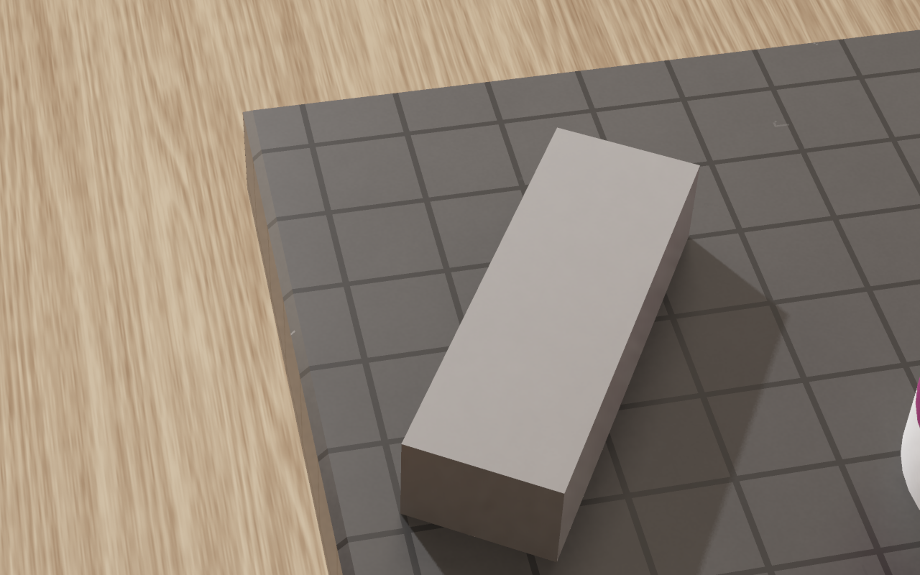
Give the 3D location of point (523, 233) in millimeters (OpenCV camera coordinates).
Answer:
(12, -10, 404)

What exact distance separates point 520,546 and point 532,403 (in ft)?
0.086

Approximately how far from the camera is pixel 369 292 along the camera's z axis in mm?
420

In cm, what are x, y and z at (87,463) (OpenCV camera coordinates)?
(-27.2, 12.9, 151.0)

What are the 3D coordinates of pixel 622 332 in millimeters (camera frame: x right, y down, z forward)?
(30, 8, 387)

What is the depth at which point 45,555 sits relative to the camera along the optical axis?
1.454m

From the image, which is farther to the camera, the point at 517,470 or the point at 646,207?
the point at 646,207

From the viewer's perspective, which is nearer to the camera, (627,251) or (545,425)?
(545,425)

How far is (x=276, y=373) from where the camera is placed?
5.169 feet

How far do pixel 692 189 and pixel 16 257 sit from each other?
4.251 feet

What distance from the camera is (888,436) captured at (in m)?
0.398

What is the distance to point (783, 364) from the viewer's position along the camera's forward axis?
1.345ft

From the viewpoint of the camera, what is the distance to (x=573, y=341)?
38.5 centimetres

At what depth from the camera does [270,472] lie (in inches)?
59.46

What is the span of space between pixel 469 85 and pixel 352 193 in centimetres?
4.3

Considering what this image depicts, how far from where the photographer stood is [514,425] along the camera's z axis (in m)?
0.371

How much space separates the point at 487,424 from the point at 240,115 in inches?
56.13

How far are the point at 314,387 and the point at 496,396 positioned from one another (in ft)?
0.144

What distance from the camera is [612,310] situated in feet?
1.281
